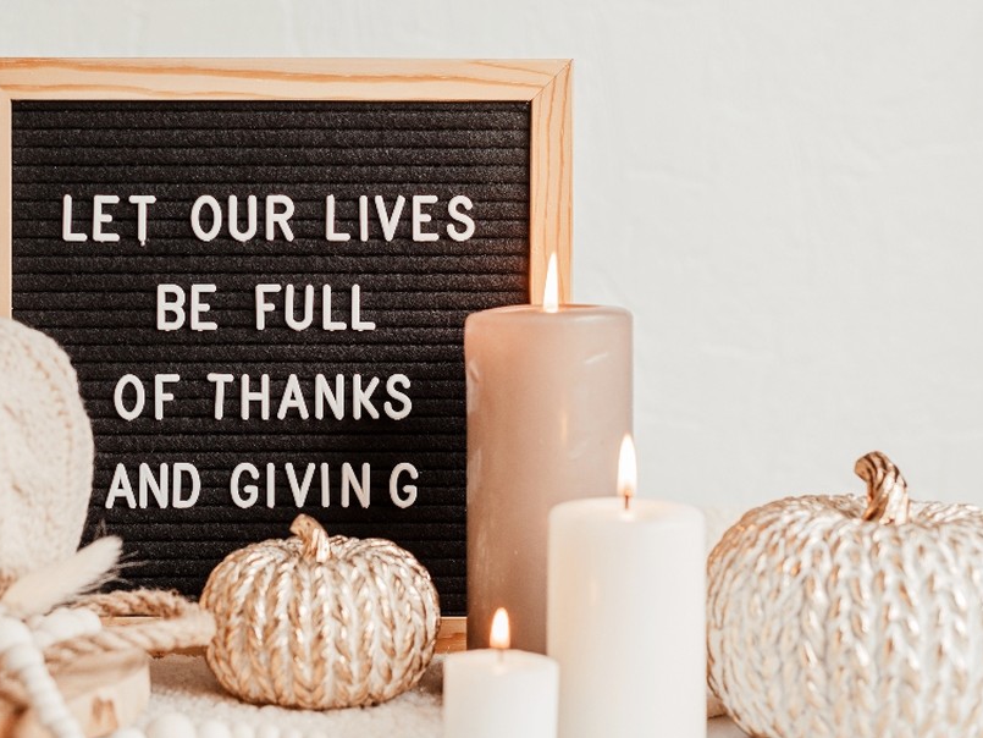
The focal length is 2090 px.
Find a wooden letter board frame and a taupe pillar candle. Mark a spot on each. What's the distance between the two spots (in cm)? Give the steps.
Wooden letter board frame: at (260, 86), depth: about 103.7 cm
Taupe pillar candle: at (536, 444), depth: about 92.2 cm
Difference across the image: about 21.6 cm
Depth difference = 103.7 - 92.2 = 11.5 cm
Distance = sqrt(difference across the image^2 + depth difference^2) = sqrt(21.6^2 + 11.5^2) = 24.5 cm
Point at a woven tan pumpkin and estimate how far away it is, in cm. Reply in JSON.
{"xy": [883, 627], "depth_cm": 81.2}
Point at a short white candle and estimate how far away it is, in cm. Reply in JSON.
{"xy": [629, 634], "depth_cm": 81.9}
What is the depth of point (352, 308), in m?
1.037
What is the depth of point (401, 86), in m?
1.035
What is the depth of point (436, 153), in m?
1.038
